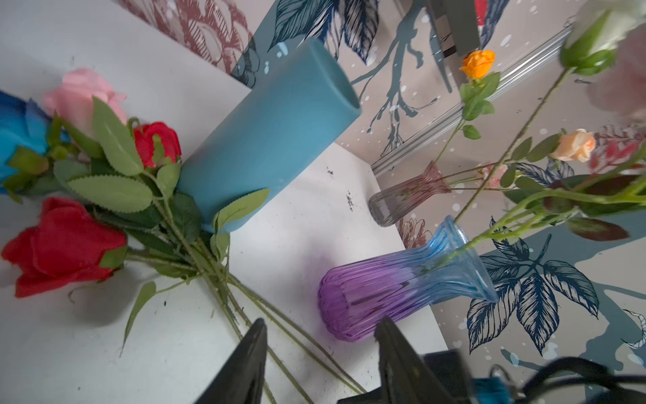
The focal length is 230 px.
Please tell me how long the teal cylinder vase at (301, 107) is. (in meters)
That's around 0.196 meters.
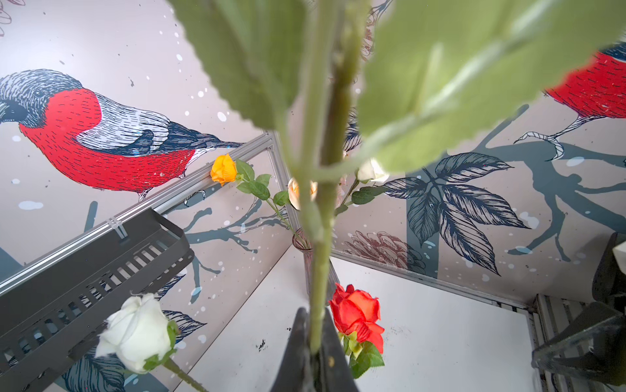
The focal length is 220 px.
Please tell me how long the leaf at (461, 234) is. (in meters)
That's around 0.219 meters.
